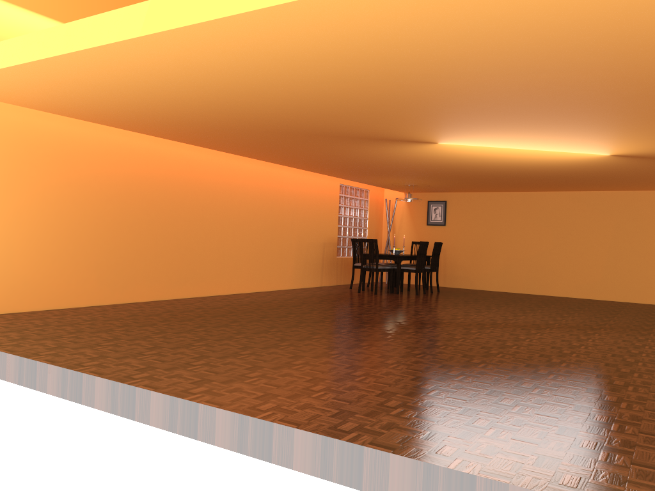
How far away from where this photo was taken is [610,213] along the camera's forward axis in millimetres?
8859

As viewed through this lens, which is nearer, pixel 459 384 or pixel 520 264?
pixel 459 384

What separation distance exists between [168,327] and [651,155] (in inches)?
189

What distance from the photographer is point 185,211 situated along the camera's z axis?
6615 mm

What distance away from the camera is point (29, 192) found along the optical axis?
198 inches

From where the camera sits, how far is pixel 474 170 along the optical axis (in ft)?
23.4

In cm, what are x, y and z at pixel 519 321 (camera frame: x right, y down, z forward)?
(199, 79, 589)

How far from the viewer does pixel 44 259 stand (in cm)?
518

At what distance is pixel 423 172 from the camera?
7.55 meters

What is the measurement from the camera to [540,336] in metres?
4.91

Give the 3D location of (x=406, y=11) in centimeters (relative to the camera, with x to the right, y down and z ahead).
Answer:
(33, -97, 235)

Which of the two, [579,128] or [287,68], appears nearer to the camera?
[287,68]

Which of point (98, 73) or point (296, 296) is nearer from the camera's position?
point (98, 73)

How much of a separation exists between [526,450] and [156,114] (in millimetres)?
3758

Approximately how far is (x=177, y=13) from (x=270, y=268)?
5558 mm

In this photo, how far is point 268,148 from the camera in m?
6.07

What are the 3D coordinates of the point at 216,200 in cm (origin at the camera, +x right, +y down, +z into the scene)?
(-138, -56, 705)

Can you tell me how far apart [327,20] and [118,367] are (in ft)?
6.98

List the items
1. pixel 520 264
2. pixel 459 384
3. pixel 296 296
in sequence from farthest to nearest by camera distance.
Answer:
pixel 520 264
pixel 296 296
pixel 459 384

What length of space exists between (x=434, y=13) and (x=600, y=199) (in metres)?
7.64

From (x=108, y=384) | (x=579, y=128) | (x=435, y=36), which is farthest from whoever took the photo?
(x=579, y=128)

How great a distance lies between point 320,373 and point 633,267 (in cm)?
725

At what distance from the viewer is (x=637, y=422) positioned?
253 centimetres
